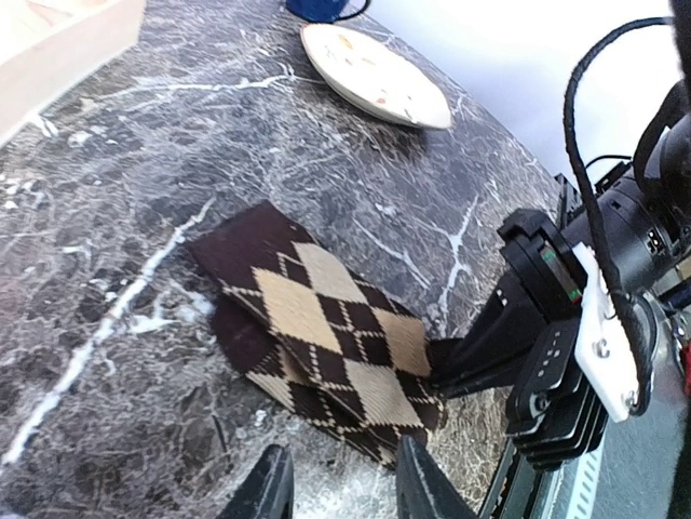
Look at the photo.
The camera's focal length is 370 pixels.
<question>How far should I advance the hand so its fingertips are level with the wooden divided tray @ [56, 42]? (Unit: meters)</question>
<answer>about 0.133 meters</answer>
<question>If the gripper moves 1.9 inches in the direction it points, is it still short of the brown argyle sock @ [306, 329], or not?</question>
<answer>yes</answer>
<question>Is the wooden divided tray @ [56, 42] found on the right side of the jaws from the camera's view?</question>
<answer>no</answer>
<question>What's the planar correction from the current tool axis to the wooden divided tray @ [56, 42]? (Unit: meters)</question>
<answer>left by 0.174 meters; up by 0.144 meters</answer>
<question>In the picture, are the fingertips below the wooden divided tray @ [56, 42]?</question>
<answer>yes</answer>
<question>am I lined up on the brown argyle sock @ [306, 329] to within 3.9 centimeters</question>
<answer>yes</answer>
